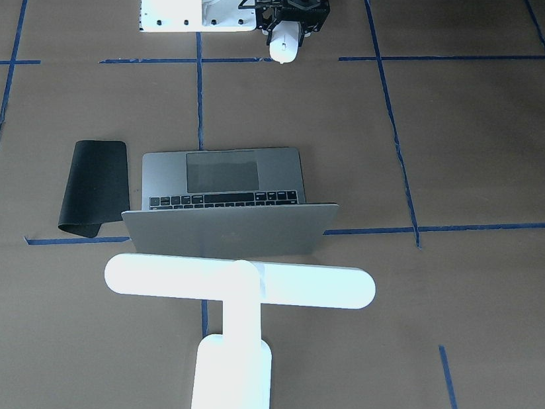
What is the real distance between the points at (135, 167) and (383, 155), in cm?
49.6
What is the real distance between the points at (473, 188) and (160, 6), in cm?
77.1
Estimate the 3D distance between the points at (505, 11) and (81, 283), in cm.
112.9
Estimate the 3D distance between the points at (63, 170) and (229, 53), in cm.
43.5
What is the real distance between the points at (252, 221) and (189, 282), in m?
0.217
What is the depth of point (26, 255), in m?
0.810
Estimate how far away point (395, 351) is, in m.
0.765
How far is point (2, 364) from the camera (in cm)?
73.4
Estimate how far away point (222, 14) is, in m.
1.026
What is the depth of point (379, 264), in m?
0.827
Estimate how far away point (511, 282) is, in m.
0.824
